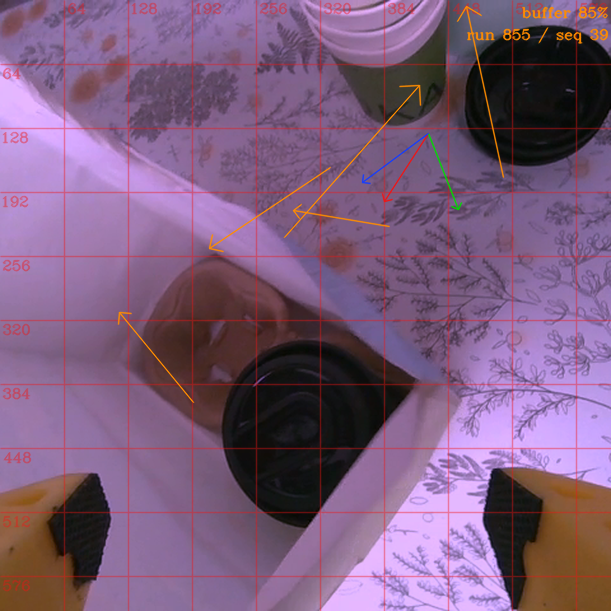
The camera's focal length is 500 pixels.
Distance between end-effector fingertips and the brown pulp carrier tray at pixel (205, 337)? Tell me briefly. 27.3 centimetres, roughly.
